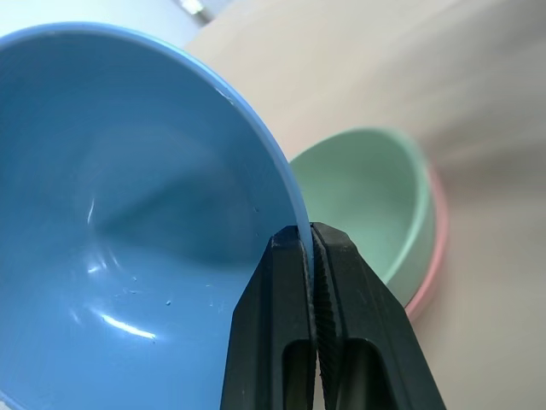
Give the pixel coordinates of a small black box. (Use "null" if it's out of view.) null
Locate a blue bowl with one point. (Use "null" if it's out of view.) (127, 213)
